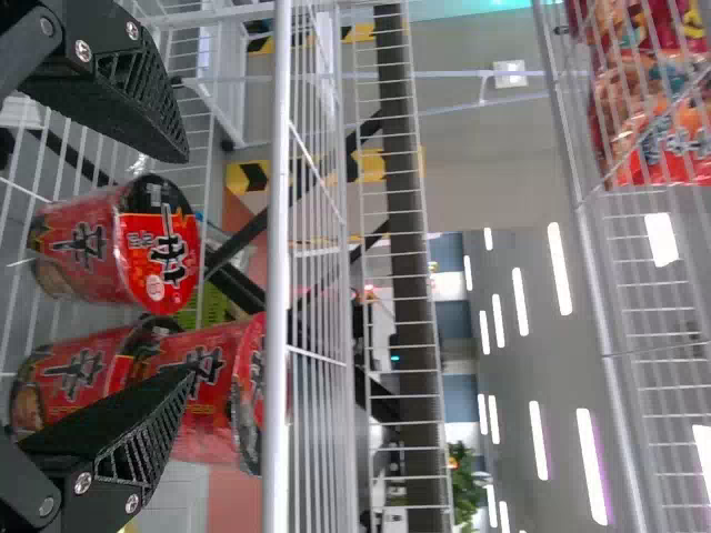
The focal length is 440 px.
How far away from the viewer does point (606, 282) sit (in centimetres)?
46.8

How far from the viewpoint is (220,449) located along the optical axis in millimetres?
339

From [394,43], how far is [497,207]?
1.572 meters

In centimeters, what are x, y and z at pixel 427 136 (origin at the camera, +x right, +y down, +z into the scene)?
(25.9, -50.0, 170.5)

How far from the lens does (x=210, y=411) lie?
33.3 cm

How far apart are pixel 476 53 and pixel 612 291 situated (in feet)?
5.284

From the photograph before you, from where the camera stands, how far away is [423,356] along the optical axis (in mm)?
475

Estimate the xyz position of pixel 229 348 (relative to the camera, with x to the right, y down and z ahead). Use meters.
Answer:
(-0.103, 0.067, 0.345)

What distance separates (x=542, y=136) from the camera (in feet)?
5.341

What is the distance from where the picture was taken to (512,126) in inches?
65.39

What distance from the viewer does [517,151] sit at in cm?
162.6

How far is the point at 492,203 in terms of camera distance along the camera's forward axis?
2012 millimetres

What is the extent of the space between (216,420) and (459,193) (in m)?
1.717
